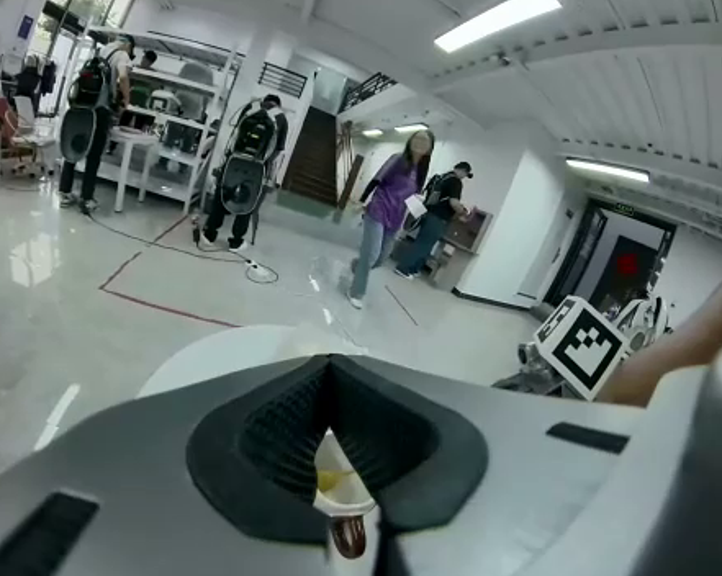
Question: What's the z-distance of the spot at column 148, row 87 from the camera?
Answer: roughly 151 centimeters

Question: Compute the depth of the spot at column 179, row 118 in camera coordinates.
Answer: roughly 174 centimeters

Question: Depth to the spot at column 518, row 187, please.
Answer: roughly 317 centimeters

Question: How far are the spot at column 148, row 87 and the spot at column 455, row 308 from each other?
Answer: roughly 469 centimeters

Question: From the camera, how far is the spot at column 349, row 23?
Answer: roughly 198 centimeters

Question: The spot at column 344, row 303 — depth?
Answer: roughly 220 centimeters

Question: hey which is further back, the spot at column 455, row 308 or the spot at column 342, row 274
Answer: the spot at column 455, row 308

